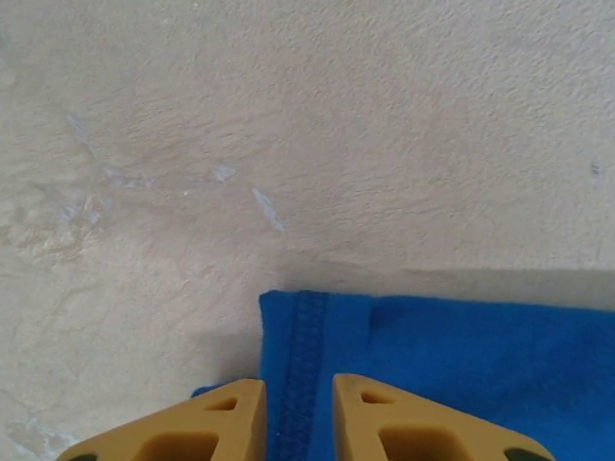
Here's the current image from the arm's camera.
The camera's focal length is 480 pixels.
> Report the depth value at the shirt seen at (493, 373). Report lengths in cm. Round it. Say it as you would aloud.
eleven centimetres
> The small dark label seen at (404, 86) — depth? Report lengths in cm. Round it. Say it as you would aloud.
can't see any small dark label
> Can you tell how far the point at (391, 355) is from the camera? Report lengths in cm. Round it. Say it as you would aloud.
twelve centimetres
